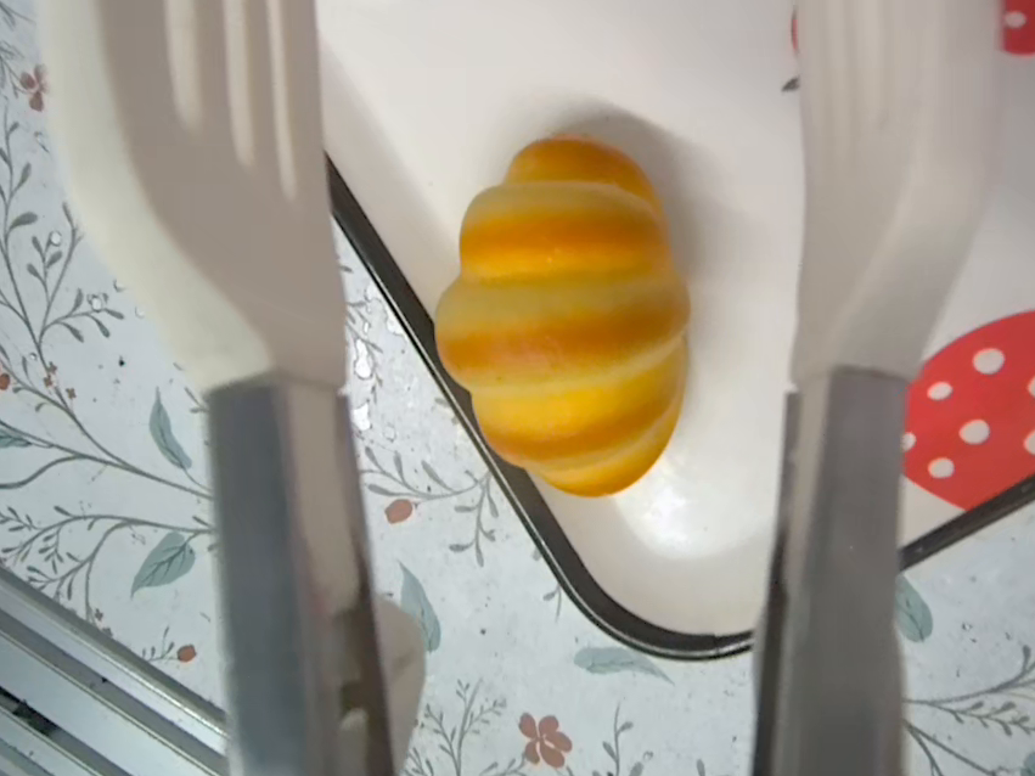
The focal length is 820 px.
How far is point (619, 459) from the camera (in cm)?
21.7
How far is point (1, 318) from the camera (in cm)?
30.1
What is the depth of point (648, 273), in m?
0.207
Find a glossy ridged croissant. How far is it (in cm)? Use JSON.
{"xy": [564, 315], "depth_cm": 19.7}
